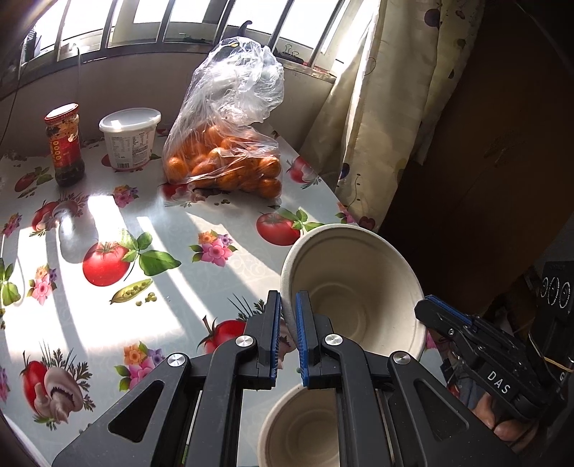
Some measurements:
(1) What's the depth to point 430,114, in cm?
Solution: roughly 60.9 centimeters
(2) Compute the depth of point 269,127 in camera coordinates. (Unit: cm)
Solution: roughly 47.7 centimeters
(3) What's the distance from my viewpoint to point 192,280, in cm?
Solution: roughly 23.2 centimeters
(4) Point 208,243 closer than point 274,158?
Solution: yes
(5) Depth reading at point 298,224, in cm?
Solution: roughly 35.4 centimeters
(6) Quick one: depth of point 348,188, in cm?
Solution: roughly 50.3 centimeters
